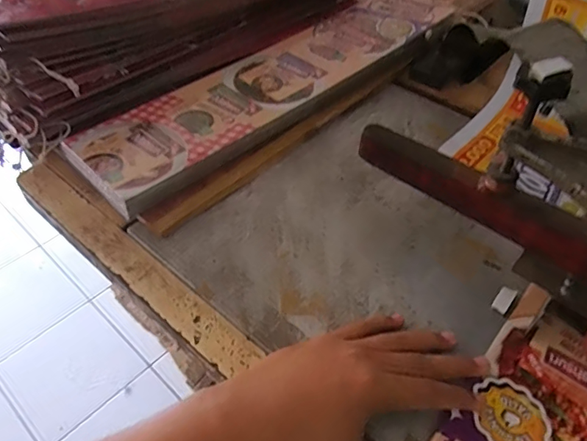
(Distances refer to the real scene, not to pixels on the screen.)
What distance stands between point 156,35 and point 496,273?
1.537ft

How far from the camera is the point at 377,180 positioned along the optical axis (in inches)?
20.46

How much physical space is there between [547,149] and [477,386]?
0.18 meters

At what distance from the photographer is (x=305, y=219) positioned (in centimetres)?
47.2

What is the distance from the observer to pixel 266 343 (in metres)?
0.39

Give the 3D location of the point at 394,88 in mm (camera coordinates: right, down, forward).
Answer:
(134, -177, 631)

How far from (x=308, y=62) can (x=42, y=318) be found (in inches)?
70.28

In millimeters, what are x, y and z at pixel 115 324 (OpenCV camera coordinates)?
(-524, 305, 1412)

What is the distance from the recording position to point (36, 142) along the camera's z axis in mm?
524

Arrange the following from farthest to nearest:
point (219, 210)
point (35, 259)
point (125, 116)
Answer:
1. point (35, 259)
2. point (125, 116)
3. point (219, 210)

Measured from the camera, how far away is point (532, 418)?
1.133ft

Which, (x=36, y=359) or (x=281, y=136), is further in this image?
(x=36, y=359)

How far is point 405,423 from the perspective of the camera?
13.32 inches

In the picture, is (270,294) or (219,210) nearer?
(270,294)

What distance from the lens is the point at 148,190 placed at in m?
0.45

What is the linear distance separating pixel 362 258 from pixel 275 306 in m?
0.09

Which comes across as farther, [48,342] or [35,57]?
[48,342]

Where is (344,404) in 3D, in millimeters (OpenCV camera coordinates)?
(32, 117, 304)

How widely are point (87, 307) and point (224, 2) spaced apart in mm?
1090

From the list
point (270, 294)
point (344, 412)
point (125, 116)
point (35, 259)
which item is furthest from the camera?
point (35, 259)

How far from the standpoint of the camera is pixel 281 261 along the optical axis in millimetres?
439

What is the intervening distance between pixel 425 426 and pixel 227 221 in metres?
0.25

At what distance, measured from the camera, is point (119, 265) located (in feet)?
1.43
